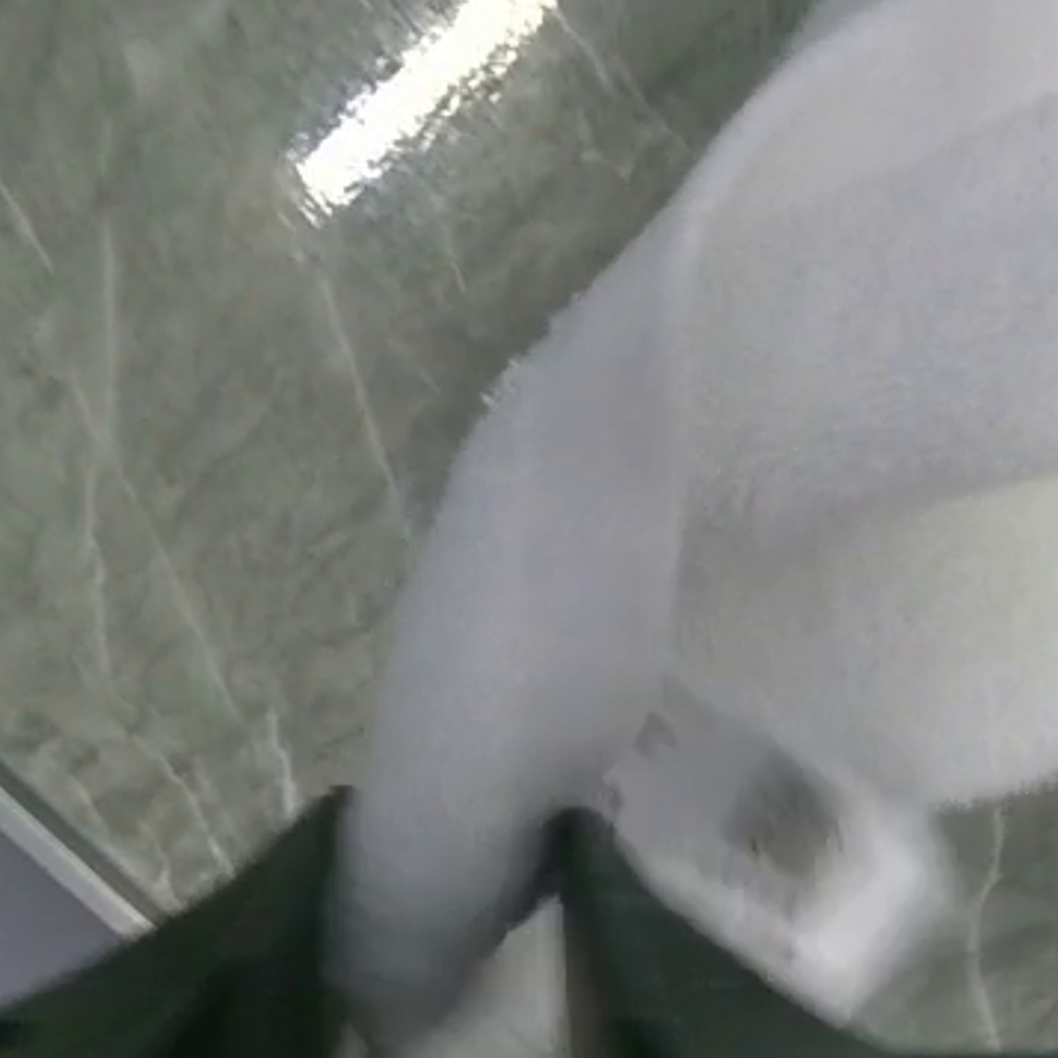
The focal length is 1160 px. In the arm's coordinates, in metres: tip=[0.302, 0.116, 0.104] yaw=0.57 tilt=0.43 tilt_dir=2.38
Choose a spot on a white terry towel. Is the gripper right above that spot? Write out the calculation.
White terry towel: pixel (985, 425)
Spot straight below the gripper: (456, 829)
Gap right in the image ≈ 0.064 m
Gap up in the image ≈ 0.047 m
Image right, in the arm's axes = (cos(yaw), sin(yaw)) = (cos(0.57), sin(0.57)) = (0.842, 0.540)
Image up, in the arm's axes = (-sin(yaw), cos(yaw)) = (-0.540, 0.842)
Move = gap right · image right + gap up · image up = 0.064 · (0.842, 0.540) + 0.047 · (-0.540, 0.842) = (0.029, 0.074) m
Goal = tip + move = (0.302, 0.116) + (0.029, 0.074) = (0.331, 0.190) m
Distance to move = √(0.029² + 0.074²) = 0.079 m
Lined up (within 0.02 m)? 0.079 ≥ 0.02, so no
